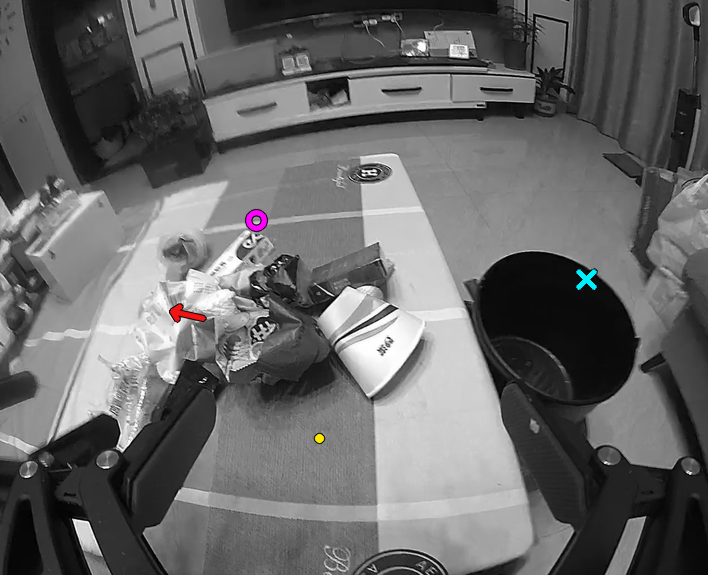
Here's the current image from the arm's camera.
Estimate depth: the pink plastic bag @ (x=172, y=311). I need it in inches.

13.0

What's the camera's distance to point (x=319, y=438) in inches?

11.4

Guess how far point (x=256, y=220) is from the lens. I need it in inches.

21.2

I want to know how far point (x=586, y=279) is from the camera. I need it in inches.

15.1

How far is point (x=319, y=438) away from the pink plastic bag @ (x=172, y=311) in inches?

8.0

